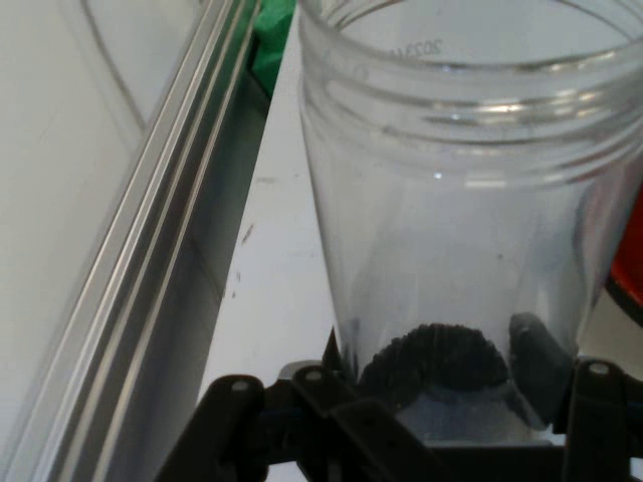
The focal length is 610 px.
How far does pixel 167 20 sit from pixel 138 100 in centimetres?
15.2

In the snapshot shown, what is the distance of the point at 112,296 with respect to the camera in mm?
519

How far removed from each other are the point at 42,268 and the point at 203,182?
189 mm

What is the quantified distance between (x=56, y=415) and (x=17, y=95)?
0.312 metres

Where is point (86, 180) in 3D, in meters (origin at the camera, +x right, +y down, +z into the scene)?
(-0.243, -0.063, 0.635)

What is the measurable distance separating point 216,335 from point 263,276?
5.2 cm

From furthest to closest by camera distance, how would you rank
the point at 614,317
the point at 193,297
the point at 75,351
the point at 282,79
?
the point at 193,297 > the point at 282,79 > the point at 75,351 > the point at 614,317

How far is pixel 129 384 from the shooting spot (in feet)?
1.681

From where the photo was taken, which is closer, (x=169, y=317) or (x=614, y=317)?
(x=614, y=317)

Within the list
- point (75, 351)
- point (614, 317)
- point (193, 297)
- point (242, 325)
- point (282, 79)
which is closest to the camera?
point (614, 317)

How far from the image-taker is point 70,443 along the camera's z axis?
1.477ft

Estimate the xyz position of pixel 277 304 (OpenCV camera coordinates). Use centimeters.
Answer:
(-2.9, 4.3, 40.3)

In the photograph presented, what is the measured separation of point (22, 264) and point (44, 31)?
0.249 meters

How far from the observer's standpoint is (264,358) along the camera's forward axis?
0.379m

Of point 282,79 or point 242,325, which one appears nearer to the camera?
point 242,325

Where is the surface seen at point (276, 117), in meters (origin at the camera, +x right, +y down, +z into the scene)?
(-0.040, -0.111, 0.547)

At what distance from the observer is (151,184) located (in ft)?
2.000

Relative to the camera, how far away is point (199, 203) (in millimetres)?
657

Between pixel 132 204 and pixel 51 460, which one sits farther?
pixel 132 204

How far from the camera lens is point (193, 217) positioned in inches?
25.17

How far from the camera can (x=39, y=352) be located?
52.6 centimetres

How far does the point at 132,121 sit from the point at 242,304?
0.376m

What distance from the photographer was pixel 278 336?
15.16 inches
